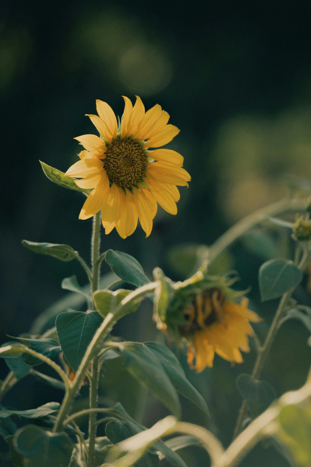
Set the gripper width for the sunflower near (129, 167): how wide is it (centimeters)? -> I'd say 10 centimeters.
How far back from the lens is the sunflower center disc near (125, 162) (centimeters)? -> That's 43 centimeters.
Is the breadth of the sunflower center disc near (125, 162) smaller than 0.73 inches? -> no
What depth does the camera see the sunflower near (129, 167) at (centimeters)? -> I'd estimate 43 centimeters.
